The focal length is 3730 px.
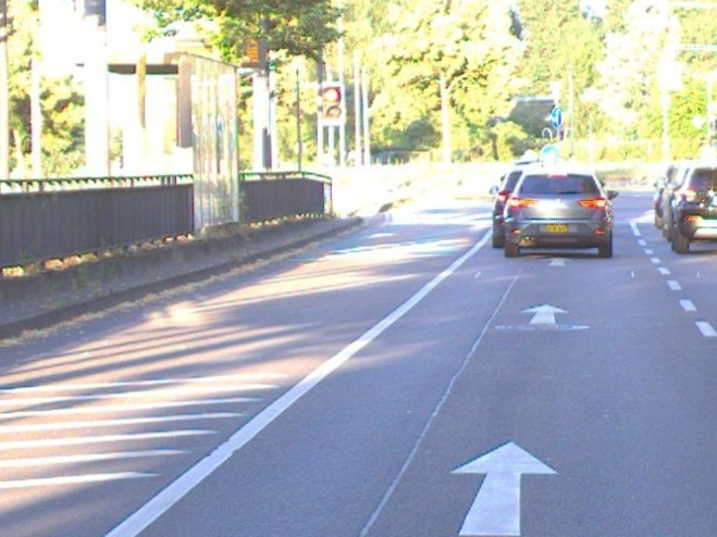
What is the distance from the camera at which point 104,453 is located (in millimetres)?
20308

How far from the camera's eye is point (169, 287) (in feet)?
141

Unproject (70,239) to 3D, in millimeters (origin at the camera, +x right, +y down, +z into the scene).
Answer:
(-2980, -296, 38820)

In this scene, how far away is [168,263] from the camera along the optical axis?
4596 cm

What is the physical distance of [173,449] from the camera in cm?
2047

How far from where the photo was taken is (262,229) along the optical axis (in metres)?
58.5

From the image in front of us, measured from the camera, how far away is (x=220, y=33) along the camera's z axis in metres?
63.2

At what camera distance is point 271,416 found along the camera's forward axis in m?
23.4

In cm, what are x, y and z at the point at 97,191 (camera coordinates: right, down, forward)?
(-284, -83, 4075)

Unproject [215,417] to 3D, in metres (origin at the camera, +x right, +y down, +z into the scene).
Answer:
(-0.88, 0.92, 23.25)

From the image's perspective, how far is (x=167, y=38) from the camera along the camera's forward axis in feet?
173

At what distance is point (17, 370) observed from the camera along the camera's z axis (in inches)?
1149
